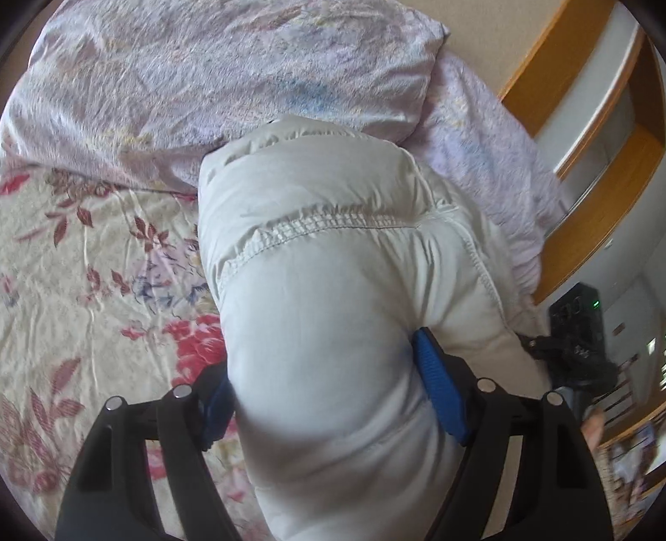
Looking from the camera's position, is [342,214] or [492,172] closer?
[342,214]

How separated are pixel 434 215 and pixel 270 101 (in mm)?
204

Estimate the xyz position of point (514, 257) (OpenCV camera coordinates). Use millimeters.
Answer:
(378, -27, 449)

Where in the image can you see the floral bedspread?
(89, 270)

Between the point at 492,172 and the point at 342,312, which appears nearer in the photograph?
the point at 342,312

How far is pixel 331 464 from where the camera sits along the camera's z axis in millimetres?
77

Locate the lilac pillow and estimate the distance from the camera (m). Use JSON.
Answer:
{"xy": [208, 79], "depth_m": 0.193}

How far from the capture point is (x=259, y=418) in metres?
0.09

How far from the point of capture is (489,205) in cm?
36.4

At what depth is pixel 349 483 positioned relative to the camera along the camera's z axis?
0.07 meters

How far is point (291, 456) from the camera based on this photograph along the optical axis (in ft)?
0.26

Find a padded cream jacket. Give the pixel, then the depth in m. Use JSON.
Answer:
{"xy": [335, 312], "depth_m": 0.099}

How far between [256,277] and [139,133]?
0.22 meters

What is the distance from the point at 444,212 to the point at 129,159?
0.29m

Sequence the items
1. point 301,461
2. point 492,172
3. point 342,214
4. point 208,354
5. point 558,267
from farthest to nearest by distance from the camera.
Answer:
point 558,267 > point 492,172 > point 208,354 > point 342,214 > point 301,461

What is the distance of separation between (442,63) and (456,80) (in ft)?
0.11

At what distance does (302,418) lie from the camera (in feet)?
0.27

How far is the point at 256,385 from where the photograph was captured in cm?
9.0

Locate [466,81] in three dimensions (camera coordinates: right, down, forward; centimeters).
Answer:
(21.2, -30.1, 29.4)

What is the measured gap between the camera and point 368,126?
257 millimetres
